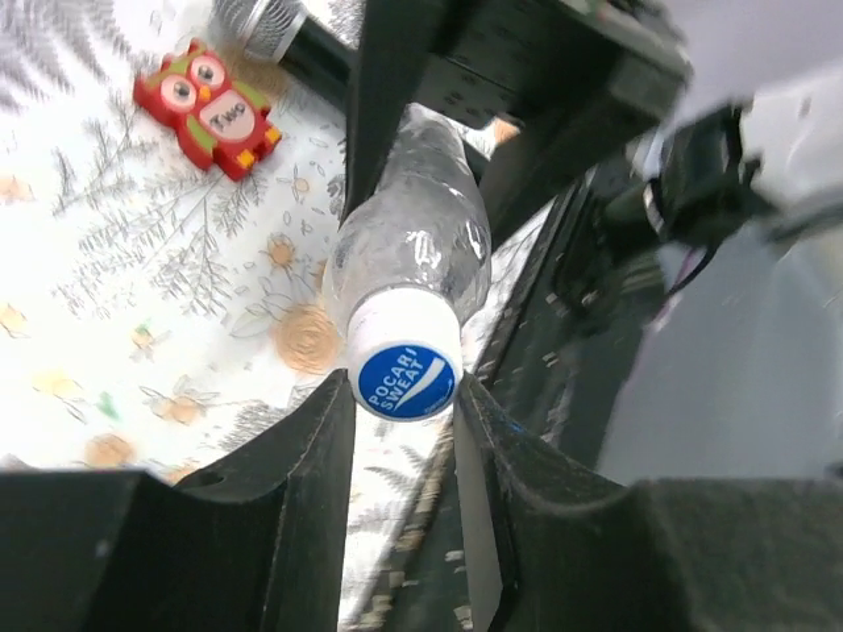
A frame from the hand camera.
The cap — depth? -> about 12.6 cm
What gripper opening do I need for the cap? -> about 2.9 cm
How far are the cap at (402,341) and the red owl block at (215,112) from each other? -> about 22.4 cm
Tell me how far into the scene the red owl block sits, measured from the camera. -> about 28.2 cm
